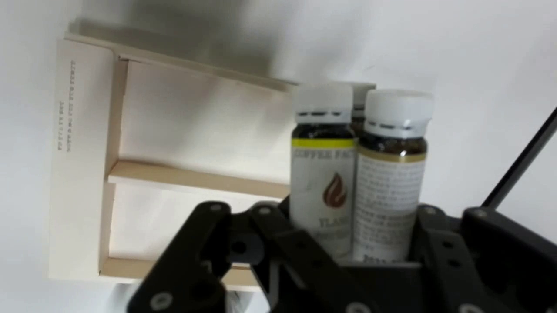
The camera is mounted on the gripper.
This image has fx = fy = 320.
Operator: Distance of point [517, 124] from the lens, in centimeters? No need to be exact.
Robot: 32 centimeters
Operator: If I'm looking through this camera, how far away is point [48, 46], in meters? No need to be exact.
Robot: 0.23 meters
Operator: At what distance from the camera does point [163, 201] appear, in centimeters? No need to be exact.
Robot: 27 centimeters
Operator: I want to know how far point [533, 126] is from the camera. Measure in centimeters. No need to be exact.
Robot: 32 centimeters
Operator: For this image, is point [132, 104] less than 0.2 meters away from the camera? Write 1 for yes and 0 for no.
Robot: 0
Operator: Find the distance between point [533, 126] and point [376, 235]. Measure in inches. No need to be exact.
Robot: 12 inches
